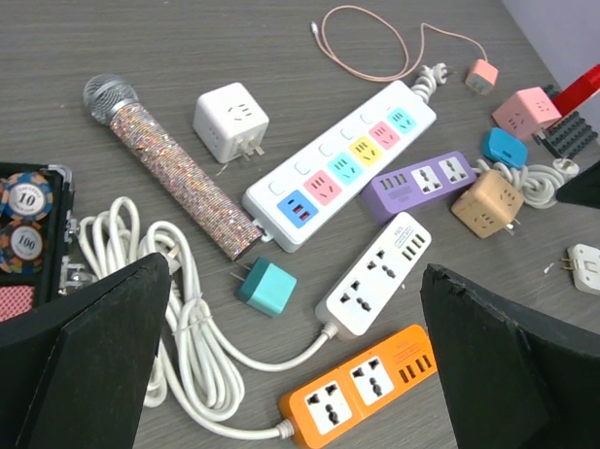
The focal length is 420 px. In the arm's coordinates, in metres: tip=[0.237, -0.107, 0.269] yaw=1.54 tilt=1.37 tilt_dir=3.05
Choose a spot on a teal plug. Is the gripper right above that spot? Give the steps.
Teal plug: at (268, 286)
Spot straight below the gripper: (210, 363)
Error right in the picture ≈ 0.048 m
Error up in the picture ≈ 0.074 m
Picture right, in the arm's axes = (cos(yaw), sin(yaw)) = (cos(1.54), sin(1.54)) = (0.031, 1.000)
Picture up, in the arm's axes = (-sin(yaw), cos(yaw)) = (-1.000, 0.031)
Move = error right · picture right + error up · picture up = 0.048 · (0.031, 1.000) + 0.074 · (-1.000, 0.031) = (-0.073, 0.050) m
Goal = tip + move = (0.237, -0.107) + (-0.073, 0.050) = (0.164, -0.057) m
Length of the move = √((-0.073)² + 0.050²) = 0.088 m
Lined up (within 0.02 m)? 0.088 ≥ 0.02, so no
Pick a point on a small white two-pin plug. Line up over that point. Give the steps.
Small white two-pin plug: at (230, 120)
Spot straight below the gripper: (210, 363)
Error right in the picture ≈ -0.006 m, after correcting for the viewing angle (in raw pixels, the point is right of the landing spot)
Error up in the picture ≈ 0.230 m
Picture right, in the arm's axes = (cos(yaw), sin(yaw)) = (cos(1.54), sin(1.54)) = (0.031, 1.000)
Picture up, in the arm's axes = (-sin(yaw), cos(yaw)) = (-1.000, 0.031)
Move = error right · picture right + error up · picture up = -0.006 · (0.031, 1.000) + 0.230 · (-1.000, 0.031) = (-0.230, 0.001) m
Goal = tip + move = (0.237, -0.107) + (-0.230, 0.001) = (0.007, -0.106) m
Length of the move = √((-0.230)² + 0.001²) = 0.230 m
Already lined up (within 0.02 m)? 0.230 ≥ 0.02, so no
